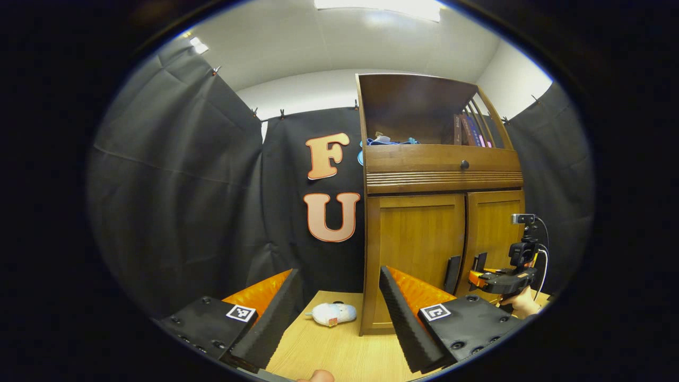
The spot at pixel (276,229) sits 95 cm from the camera.
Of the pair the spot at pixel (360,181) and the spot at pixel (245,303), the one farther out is the spot at pixel (360,181).
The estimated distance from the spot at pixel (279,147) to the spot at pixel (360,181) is 61 cm.
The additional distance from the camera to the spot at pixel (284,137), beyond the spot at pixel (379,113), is 26 cm.
